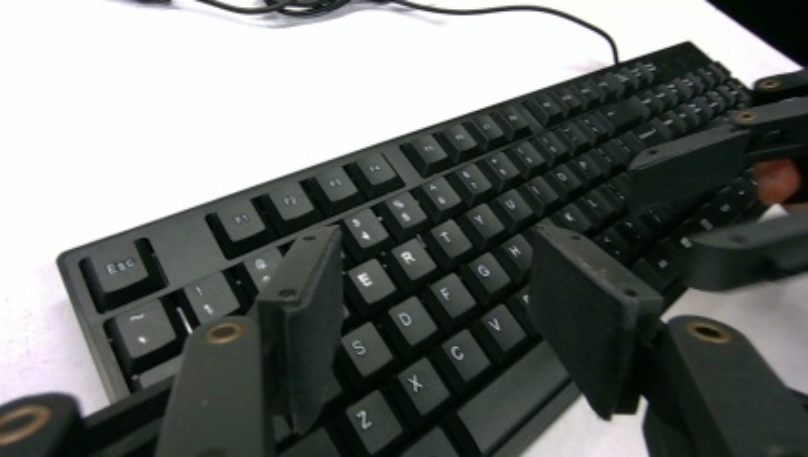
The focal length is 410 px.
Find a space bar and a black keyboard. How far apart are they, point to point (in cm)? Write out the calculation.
Space bar: at (483, 423), depth ≈ 12.8 cm
Black keyboard: at (456, 387), depth ≈ 13.3 cm
Gap in the image plane ≈ 1.2 cm
Depth gap = 13.3 - 12.8 = 0.5 cm
Total distance = sqrt(gap in the image plane^2 + depth gap^2) = sqrt(1.2^2 + 0.5^2) = 1.3 cm
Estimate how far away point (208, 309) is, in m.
0.122
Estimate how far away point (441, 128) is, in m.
0.194
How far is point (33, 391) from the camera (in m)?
0.117
